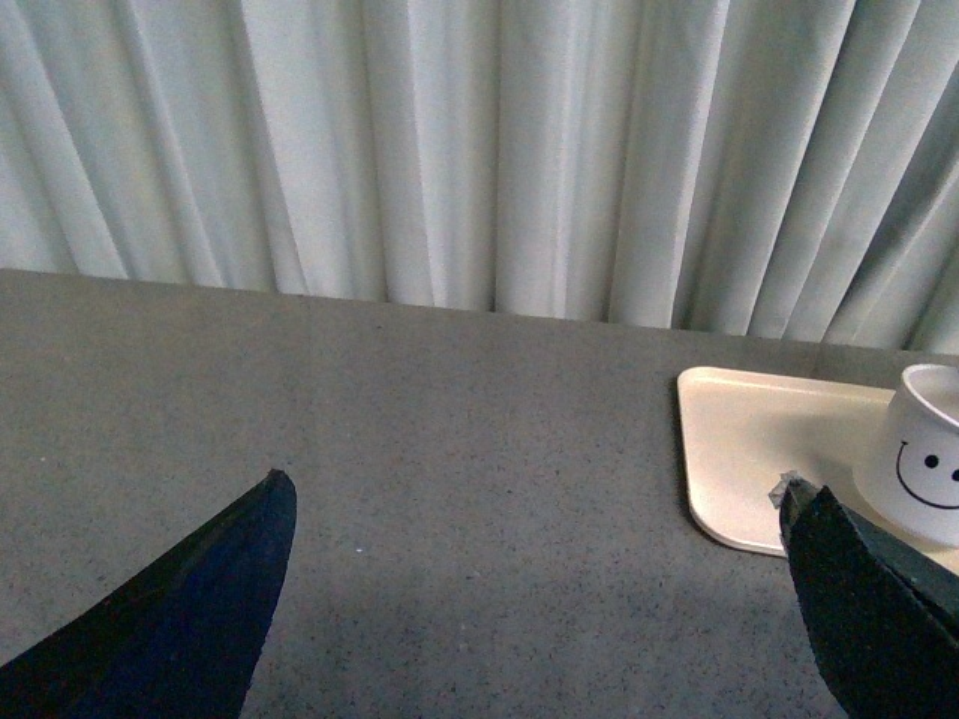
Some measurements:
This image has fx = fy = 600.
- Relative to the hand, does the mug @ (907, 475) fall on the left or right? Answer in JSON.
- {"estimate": "right"}
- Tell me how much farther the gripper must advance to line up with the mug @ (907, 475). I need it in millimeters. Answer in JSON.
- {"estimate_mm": 227}
